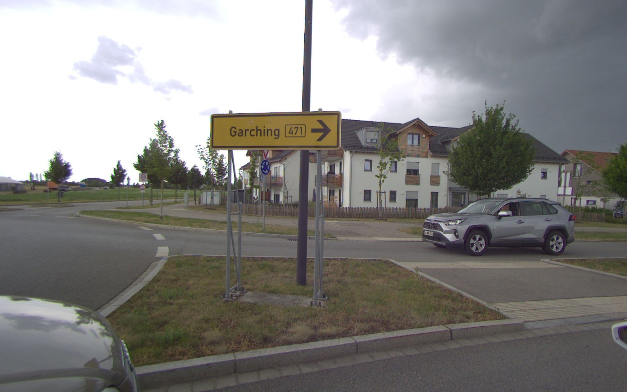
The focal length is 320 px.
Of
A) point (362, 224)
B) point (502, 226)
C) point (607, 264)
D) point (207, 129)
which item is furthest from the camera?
point (362, 224)

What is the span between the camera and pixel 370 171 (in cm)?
3197

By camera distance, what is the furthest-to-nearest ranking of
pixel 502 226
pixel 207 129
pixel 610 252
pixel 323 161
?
pixel 323 161 → pixel 610 252 → pixel 502 226 → pixel 207 129

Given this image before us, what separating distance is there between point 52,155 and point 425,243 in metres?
45.0

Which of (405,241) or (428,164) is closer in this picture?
(405,241)

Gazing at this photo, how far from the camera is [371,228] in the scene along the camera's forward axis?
15.8m

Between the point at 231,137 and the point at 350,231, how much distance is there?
33.6 ft

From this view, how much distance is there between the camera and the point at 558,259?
781cm

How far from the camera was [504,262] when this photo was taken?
7533mm

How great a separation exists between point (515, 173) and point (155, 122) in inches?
786

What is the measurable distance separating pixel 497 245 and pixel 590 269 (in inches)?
146

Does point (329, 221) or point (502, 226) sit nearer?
point (502, 226)

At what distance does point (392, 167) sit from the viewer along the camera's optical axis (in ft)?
107

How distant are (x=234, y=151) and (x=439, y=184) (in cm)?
3258

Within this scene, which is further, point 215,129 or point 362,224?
point 362,224

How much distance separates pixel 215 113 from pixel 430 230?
25.0 feet

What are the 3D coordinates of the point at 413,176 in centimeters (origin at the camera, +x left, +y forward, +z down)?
(-1000, 3299, -219)

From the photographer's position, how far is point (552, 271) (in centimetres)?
667

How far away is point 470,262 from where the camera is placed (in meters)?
7.43

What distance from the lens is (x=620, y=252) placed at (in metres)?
9.88

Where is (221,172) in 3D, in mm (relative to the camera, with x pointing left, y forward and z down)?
(12207, 41641, -3152)

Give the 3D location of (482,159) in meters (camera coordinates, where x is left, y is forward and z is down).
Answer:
(-9.10, 17.52, -2.01)

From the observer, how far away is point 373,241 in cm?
1093
